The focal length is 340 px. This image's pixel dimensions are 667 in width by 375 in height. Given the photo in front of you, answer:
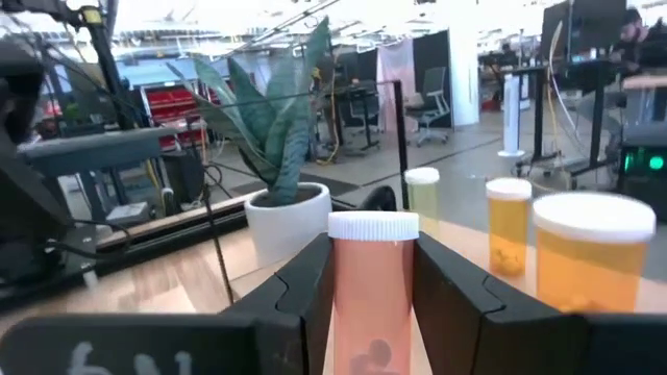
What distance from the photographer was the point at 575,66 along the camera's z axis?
8.599 feet

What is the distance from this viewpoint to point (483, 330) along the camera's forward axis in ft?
0.199

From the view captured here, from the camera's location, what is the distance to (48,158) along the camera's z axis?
2.251 feet

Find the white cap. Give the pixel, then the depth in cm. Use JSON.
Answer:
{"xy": [372, 225], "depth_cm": 9.5}

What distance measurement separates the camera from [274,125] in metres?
0.335

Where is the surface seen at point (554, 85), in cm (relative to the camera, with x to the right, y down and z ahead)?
(181.2, -86.7, 280.4)

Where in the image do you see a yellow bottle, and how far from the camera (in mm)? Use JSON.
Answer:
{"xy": [423, 198], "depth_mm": 274}

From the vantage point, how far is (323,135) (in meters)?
5.335

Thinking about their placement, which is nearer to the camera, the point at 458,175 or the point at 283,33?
the point at 458,175

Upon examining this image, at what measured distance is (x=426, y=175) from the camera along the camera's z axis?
0.270 metres

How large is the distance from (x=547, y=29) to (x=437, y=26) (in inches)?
95.82

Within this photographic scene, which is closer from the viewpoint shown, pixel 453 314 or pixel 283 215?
pixel 453 314

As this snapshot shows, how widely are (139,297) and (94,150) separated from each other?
55.3cm

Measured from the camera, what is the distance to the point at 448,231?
300mm

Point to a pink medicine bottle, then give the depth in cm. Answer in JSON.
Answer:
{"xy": [372, 302], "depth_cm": 9.4}

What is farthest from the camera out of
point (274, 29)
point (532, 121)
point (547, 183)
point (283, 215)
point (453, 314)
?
point (274, 29)

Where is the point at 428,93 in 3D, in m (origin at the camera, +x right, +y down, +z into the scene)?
(1.368, -1.458, 5.112)

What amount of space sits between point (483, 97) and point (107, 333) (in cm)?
568.9

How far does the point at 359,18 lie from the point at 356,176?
2607 millimetres

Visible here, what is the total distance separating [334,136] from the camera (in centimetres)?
522.4
